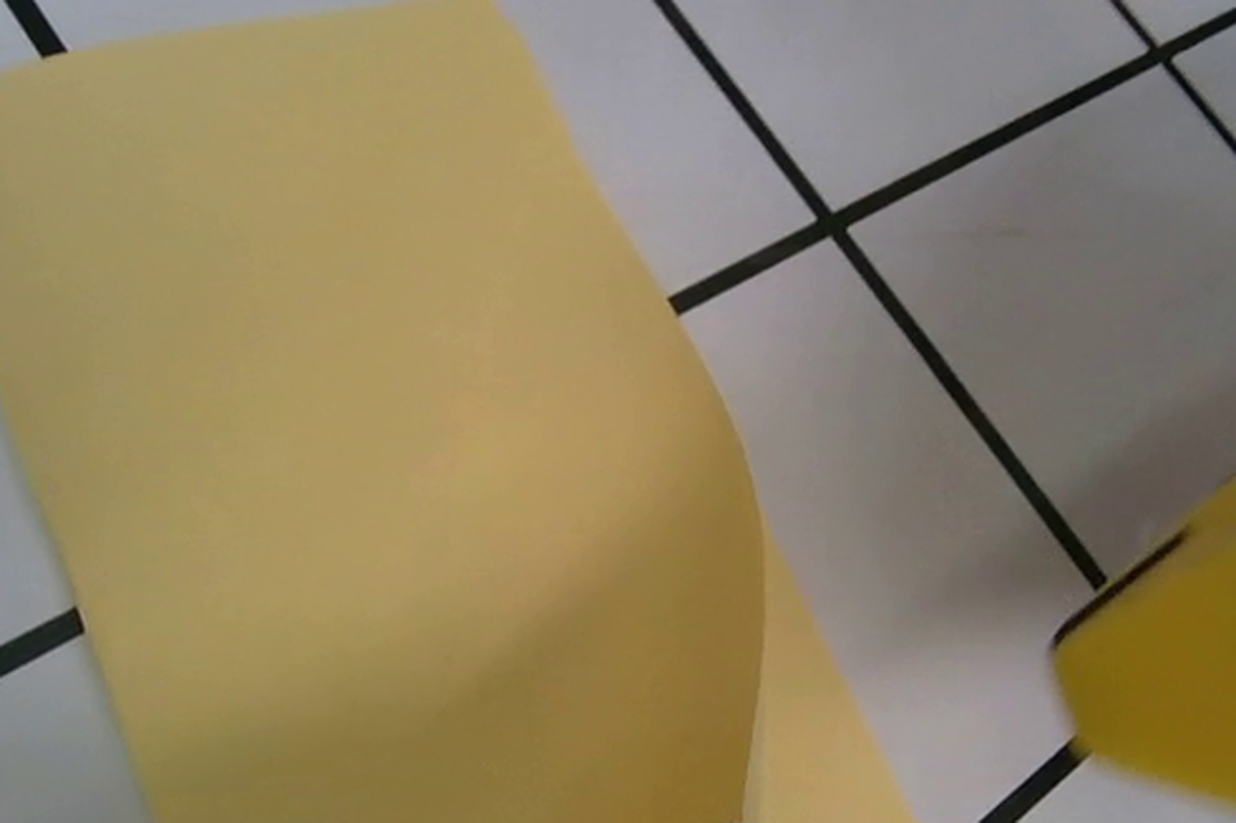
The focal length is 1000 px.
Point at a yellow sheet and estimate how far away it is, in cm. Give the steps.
Pixel: (376, 444)
Opposite edges: (79, 600), (702, 369)
Span in the image = sqrt((702 - 79)^2 + (600 - 369)^2) = 664 px
Physical span ≈ 9.8 cm
Depth = focal length * physical span / span in the image = 1000 * 9.8 / 664 = 14.8 cm
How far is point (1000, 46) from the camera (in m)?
0.211
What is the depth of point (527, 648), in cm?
14.8
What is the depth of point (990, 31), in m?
0.211
